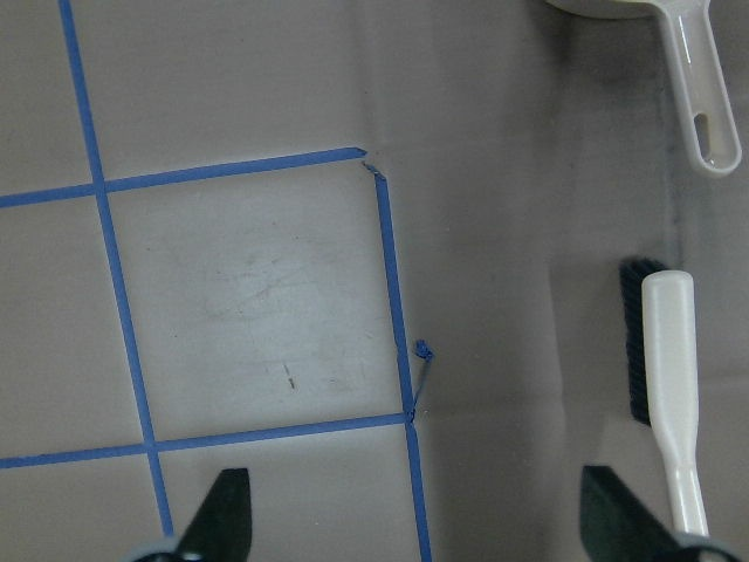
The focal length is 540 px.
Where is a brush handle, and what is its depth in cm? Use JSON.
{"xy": [667, 289], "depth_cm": 41.7}
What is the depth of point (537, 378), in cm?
48.6
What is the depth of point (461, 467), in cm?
50.0
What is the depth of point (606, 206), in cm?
46.3
